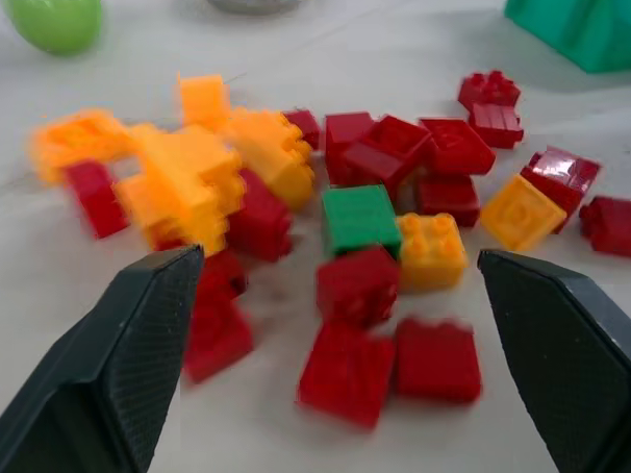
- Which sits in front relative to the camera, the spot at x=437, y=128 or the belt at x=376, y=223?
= not in the image
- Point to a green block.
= x=359, y=220
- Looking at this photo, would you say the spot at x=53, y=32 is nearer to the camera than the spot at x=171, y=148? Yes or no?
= no
